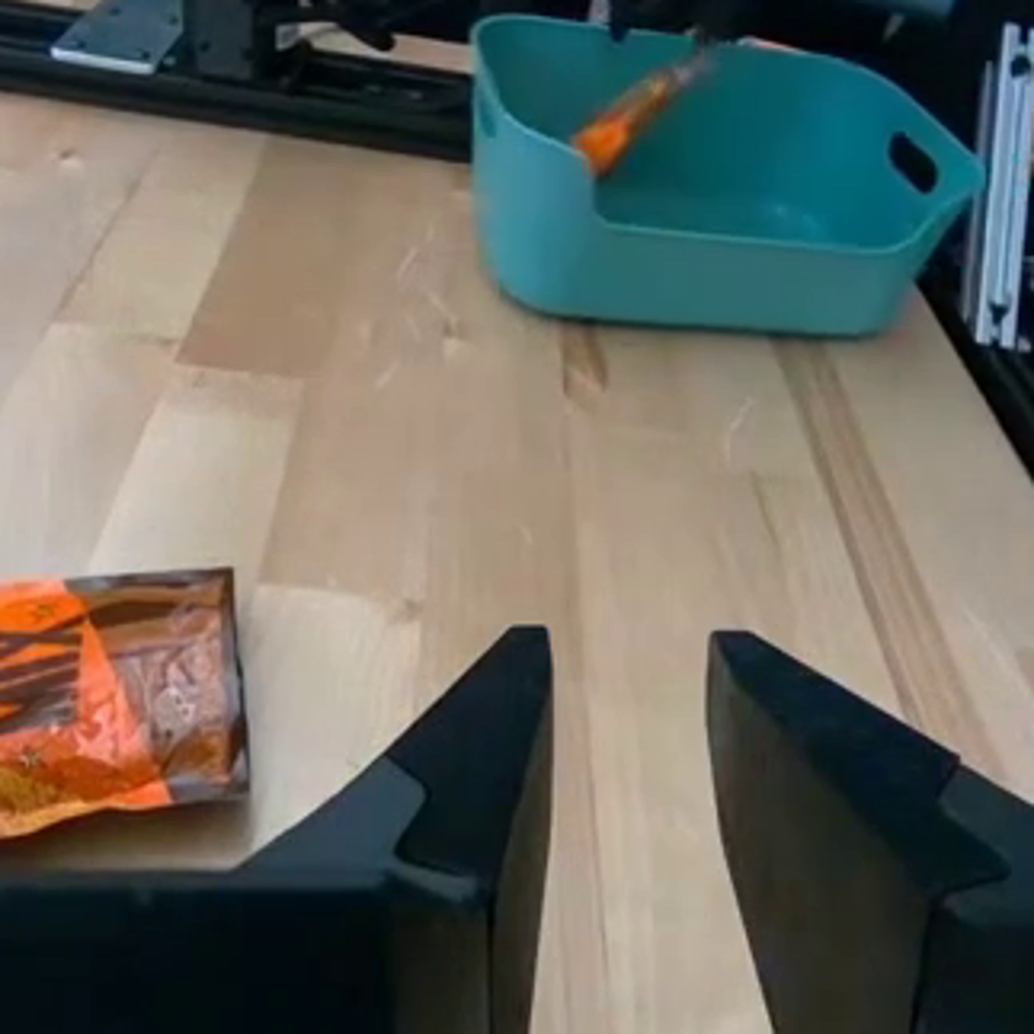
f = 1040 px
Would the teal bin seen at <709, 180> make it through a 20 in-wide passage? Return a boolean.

True

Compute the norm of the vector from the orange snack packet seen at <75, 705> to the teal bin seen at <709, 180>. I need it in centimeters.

That's roughly 40.8 cm.

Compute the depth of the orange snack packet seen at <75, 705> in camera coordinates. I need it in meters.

0.235 m, roughly.

